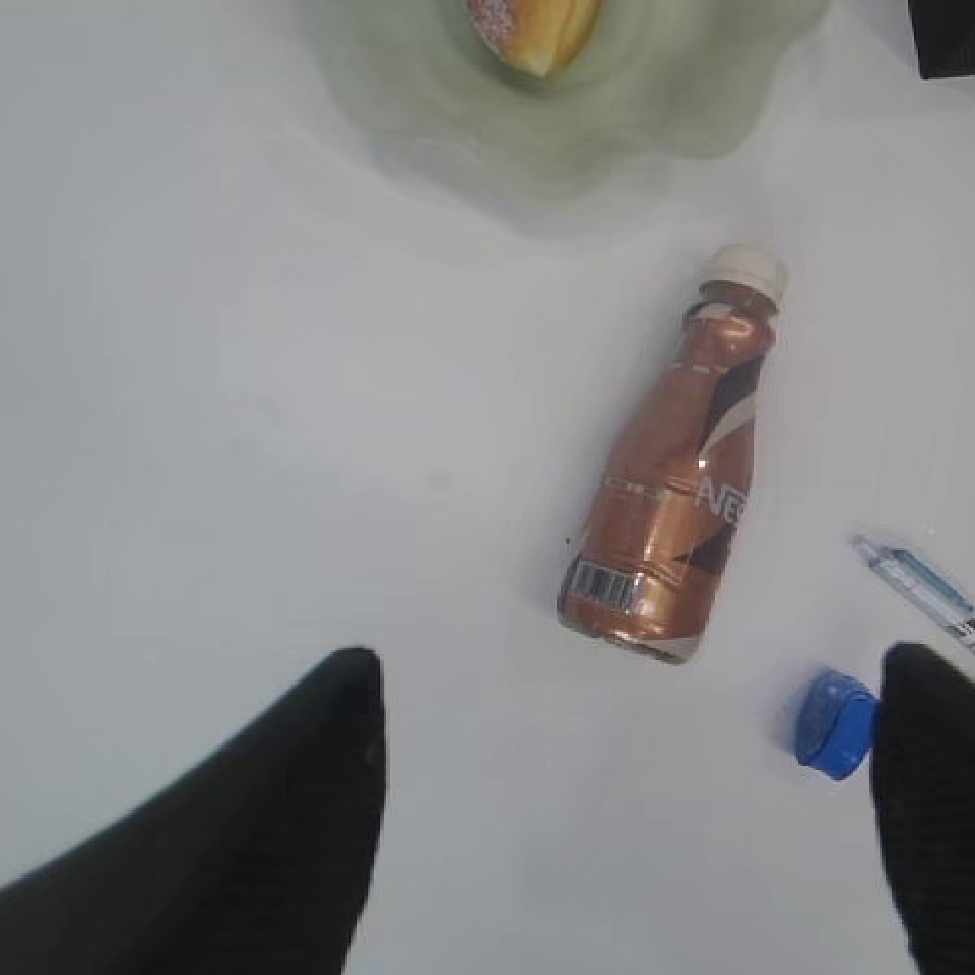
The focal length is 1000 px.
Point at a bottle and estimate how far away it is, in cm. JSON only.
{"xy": [640, 583], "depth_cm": 36.0}
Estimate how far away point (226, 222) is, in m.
0.406
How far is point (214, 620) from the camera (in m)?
0.394
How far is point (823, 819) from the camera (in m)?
0.419
